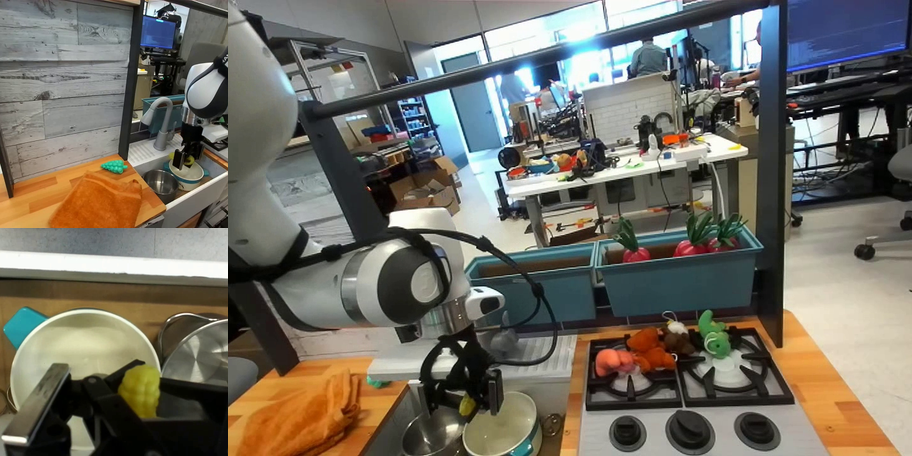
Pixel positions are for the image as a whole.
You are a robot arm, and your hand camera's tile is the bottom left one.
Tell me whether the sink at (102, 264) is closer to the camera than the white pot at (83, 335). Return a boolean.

true

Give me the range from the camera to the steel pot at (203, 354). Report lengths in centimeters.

~25.7cm

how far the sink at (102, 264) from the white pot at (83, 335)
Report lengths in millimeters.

~97mm

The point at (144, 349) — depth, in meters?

~0.207m

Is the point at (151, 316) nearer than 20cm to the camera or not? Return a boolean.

false

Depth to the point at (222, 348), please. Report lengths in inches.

~10.1in

